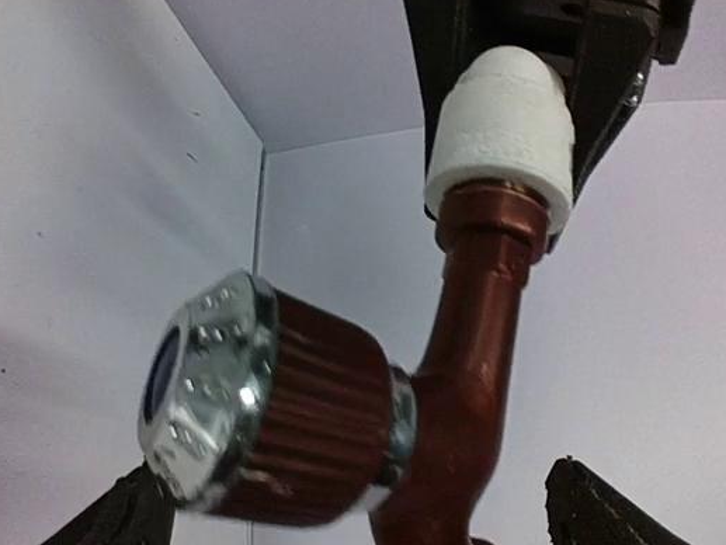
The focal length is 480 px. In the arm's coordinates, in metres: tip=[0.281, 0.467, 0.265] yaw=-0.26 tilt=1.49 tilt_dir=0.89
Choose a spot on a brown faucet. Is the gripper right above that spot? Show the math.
Brown faucet: at (493, 224)
Where the gripper would land: left of the picture
Error right in the picture ≈ -0.029 m (as if seen from straight overhead; perspective puts the point's pixel right of the landing spot)
Error up in the picture ≈ 0.046 m
Picture right, in the arm's axes = (cos(yaw), sin(yaw)) = (cos(-0.26), sin(-0.26)) = (0.966, -0.257)
Picture up, in the arm's axes = (-sin(yaw), cos(yaw)) = (0.257, 0.966)
Move = error right × picture right + error up × picture up = -0.029 × (0.966, -0.257) + 0.046 × (0.257, 0.966) = (-0.016, 0.052) m
Target = tip + move = (0.281, 0.467) + (-0.016, 0.052) = (0.265, 0.519) m
Distance to move = √((-0.016)² + 0.052²) = 0.054 m
Lined up (within 0.02 m)? 0.054 ≥ 0.02, so no
